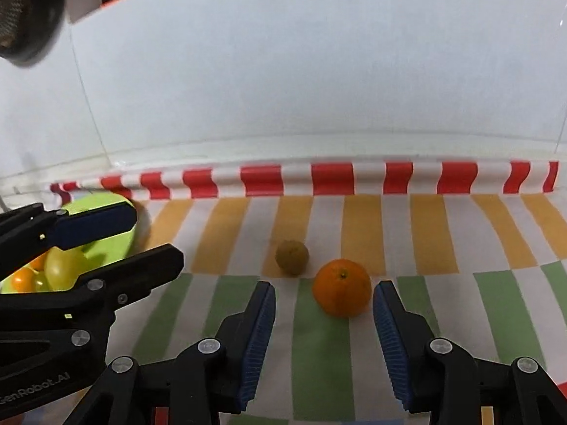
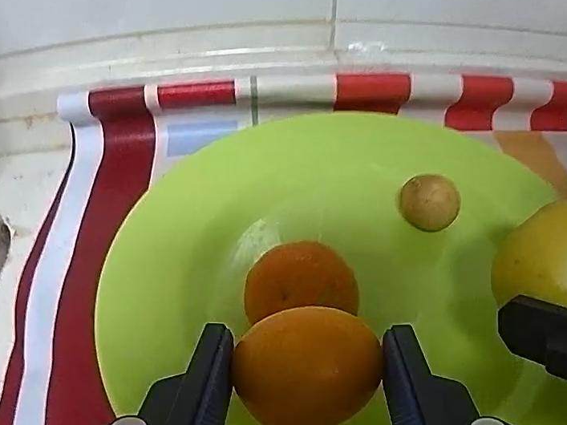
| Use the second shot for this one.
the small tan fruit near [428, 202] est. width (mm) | 29 |
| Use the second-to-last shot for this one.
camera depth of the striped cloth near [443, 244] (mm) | 260 |
